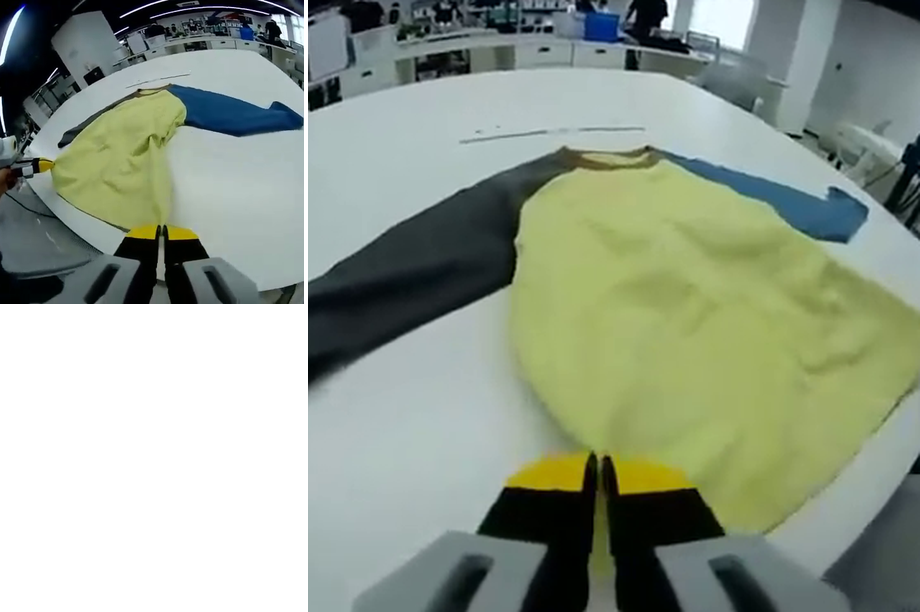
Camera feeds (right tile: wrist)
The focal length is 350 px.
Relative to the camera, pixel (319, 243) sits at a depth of 0.243 m.
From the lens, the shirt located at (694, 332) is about 0.229 m away.
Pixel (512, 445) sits 0.165 m from the camera.
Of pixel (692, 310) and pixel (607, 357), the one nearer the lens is pixel (607, 357).
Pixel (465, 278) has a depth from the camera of 0.235 m.
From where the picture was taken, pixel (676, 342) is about 0.219 m away.
